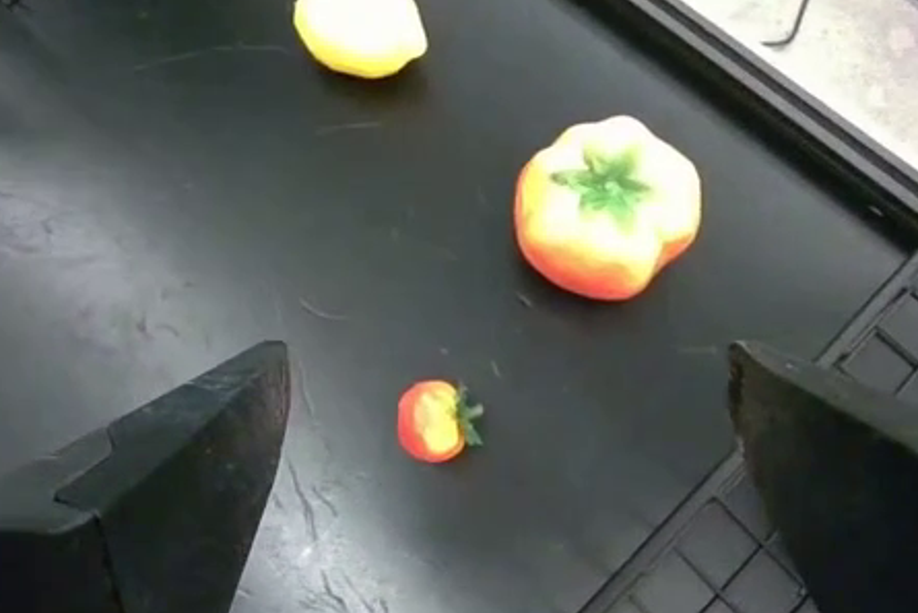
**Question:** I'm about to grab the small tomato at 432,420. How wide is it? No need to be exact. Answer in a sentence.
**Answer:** To fit around the small tomato at 432,420, the fingers should spread 34 mm.

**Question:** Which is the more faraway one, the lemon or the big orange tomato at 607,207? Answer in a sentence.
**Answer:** When the lemon and the big orange tomato at 607,207 are compared by camera distance, the farther is the lemon.

